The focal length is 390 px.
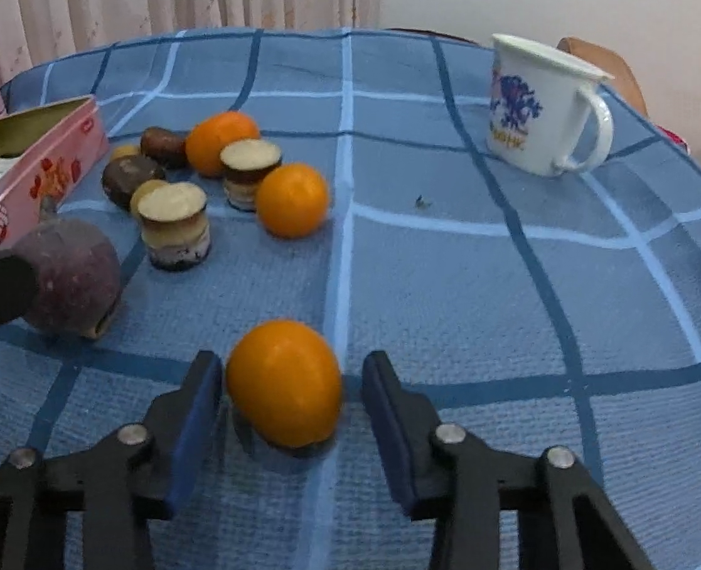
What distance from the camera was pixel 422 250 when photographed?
0.188 metres

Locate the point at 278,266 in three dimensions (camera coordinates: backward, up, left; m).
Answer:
(-0.173, 0.008, 0.033)

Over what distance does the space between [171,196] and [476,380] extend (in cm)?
15.3

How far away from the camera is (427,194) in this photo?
225 millimetres

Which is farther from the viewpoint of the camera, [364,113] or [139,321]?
[364,113]

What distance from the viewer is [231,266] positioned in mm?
171

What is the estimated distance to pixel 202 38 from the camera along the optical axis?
1.189 feet

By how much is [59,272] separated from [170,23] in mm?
1424

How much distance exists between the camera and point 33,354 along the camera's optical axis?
0.120m

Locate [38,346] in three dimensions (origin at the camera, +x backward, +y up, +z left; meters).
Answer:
(-0.123, -0.029, 0.132)

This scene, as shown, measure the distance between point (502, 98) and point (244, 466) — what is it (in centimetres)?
28.5

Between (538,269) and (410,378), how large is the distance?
100mm

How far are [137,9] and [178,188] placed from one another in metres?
1.289

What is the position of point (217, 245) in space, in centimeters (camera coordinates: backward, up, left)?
(-18.1, 1.9, 6.5)

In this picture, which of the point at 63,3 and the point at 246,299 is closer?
the point at 246,299

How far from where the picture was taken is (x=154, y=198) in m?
0.157

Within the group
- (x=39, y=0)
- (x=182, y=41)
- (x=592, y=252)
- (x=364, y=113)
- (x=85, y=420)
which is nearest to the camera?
(x=85, y=420)

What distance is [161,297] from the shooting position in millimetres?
153

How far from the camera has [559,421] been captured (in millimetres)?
125

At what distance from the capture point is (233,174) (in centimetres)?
18.7

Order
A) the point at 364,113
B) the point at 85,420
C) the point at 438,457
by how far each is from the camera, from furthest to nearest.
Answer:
the point at 364,113
the point at 85,420
the point at 438,457

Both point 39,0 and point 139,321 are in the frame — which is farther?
point 39,0

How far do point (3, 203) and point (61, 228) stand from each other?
0.086m
